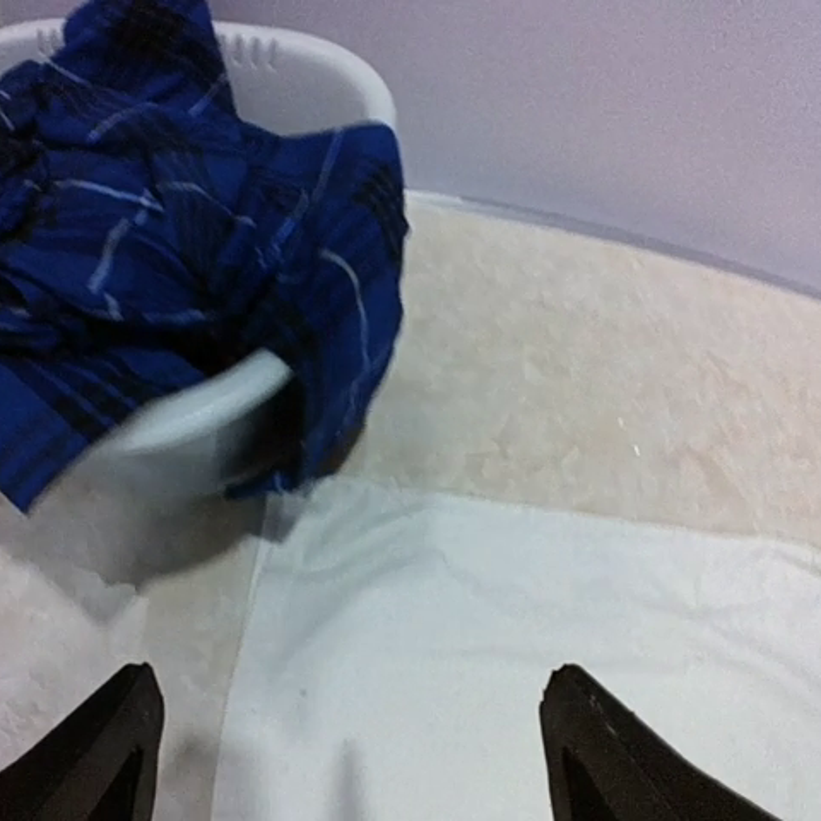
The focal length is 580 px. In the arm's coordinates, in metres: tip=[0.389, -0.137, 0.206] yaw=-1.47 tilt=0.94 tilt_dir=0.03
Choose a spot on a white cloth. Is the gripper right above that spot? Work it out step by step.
White cloth: pixel (416, 616)
Spot straight below the gripper: (314, 699)
Offset right in the image ≈ 0.054 m
Offset up in the image ≈ 0.045 m
Image right, in the arm's axes = (cos(yaw), sin(yaw)) = (cos(-1.47), sin(-1.47)) = (0.101, -0.995)
Image up, in the arm's axes = (-sin(yaw), cos(yaw)) = (0.995, 0.101)
Move = offset right · image right + offset up · image up = 0.054 · (0.101, -0.995) + 0.045 · (0.995, 0.101) = (0.050, -0.049) m
Goal = tip + move = (0.389, -0.137) + (0.050, -0.049) = (0.439, -0.186) m
Distance to move = √(0.050² + (-0.049)²) = 0.070 m
Lined up (within 0.02 m)? 0.070 ≥ 0.02, so no
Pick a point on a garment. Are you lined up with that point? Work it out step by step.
Garment: pixel (86, 240)
Spot straight below the gripper: (314, 699)
Offset right in the image ≈ -0.095 m
Offset up in the image ≈ 0.146 m
Image right, in the arm's axes = (cos(yaw), sin(yaw)) = (cos(-1.47), sin(-1.47)) = (0.101, -0.995)
Image up, in the arm's axes = (-sin(yaw), cos(yaw)) = (0.995, 0.101)
Move = offset right · image right + offset up · image up = -0.095 · (0.101, -0.995) + 0.146 · (0.995, 0.101) = (0.136, 0.109) m
Goal = tip + move = (0.389, -0.137) + (0.136, 0.109) = (0.525, -0.028) m
Distance to move = √(0.136² + 0.109²) = 0.174 m
Lined up (within 0.02 m)? 0.174 ≥ 0.02, so no
